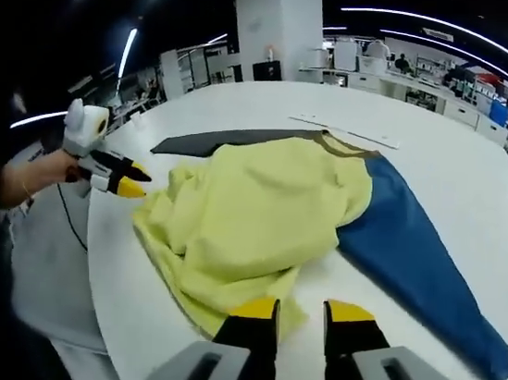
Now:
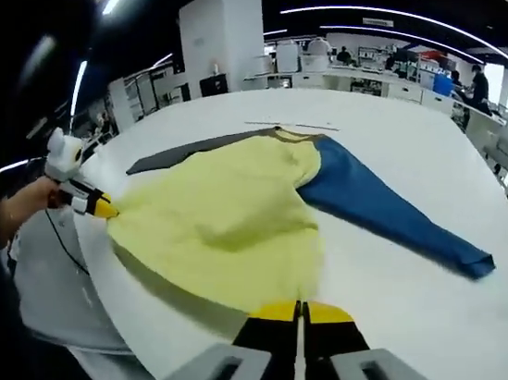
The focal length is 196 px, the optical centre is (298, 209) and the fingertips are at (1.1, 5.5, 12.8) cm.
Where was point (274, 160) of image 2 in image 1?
[315, 175]
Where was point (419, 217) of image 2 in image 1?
[463, 294]
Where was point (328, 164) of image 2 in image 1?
[380, 197]
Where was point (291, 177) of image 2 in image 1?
[333, 205]
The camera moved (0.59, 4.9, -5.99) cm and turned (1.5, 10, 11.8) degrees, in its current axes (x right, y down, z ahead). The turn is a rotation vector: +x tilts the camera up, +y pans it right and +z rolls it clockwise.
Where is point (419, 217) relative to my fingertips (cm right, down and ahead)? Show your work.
In image 1: (463, 294)
Lens distortion: too large to triangulate
Estimated depth ≈ 22.4 cm
Right of the camera ≈ 16.1 cm
Down from the camera ≈ 1.1 cm
From the fingertips = (right, down, depth) - fingertips = (16.1, 1.1, 22.4) - (1.1, 5.5, 12.8) = (15.0, -4.4, 9.6) cm
Is that point where the fingertips would close? no
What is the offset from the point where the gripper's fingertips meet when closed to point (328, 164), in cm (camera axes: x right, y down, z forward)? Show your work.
In image 1: (380, 197)
Lens distortion: small
With the camera's turn undone = (380, 197) rotated by (-1.5, -10, -11.8) degrees = (339, 190)
Shift in y = 190 - 164 = 26 px
Pixels from centre = 190 - 209 = -19 px
Depth = (focal length × move down - pixels from centre × move ahead) / shift = (196 × 4.9 - (-19) × (-5.99)) / 26 = (960.4 - 113.81) / 26 = 846.59 / 26 = 32.6 cm
Right of the camera ≈ 5.1 cm
Down from the camera ≈ -7.8 cm
From the fingertips = (right, down, depth) - fingertips = (5.1, -7.8, 32.6) - (1.1, 5.5, 12.8) = (4.0, -13.3, 19.8) cm
Is that point where the fingertips would close? no
